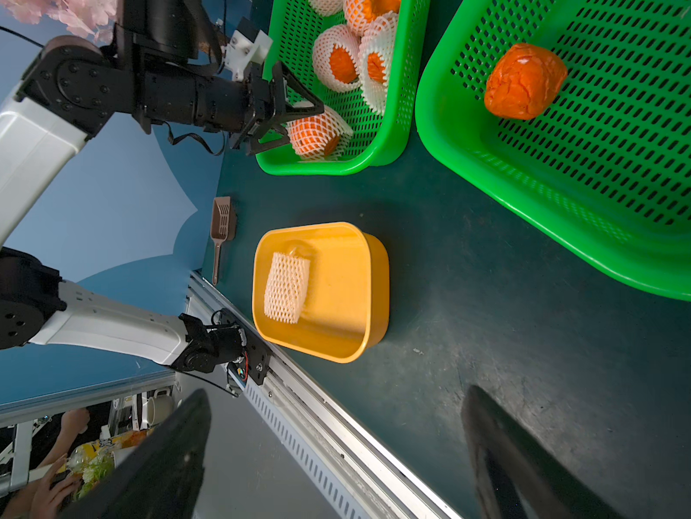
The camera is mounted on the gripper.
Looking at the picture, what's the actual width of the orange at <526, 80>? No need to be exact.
About 2in, judging by the image.

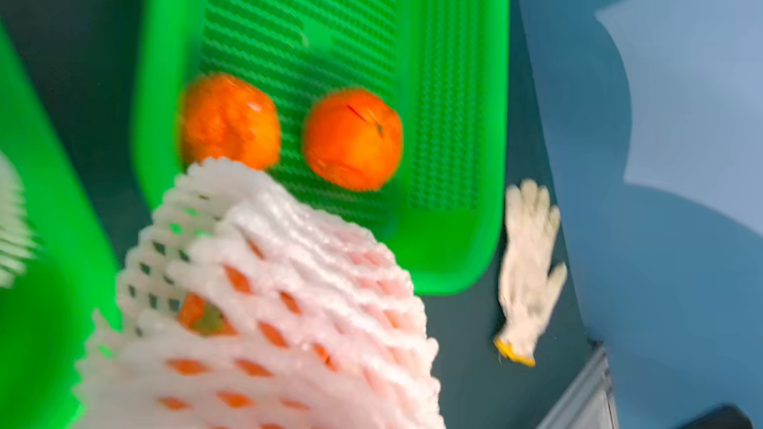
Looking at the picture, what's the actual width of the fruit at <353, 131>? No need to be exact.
About 3in, judging by the image.

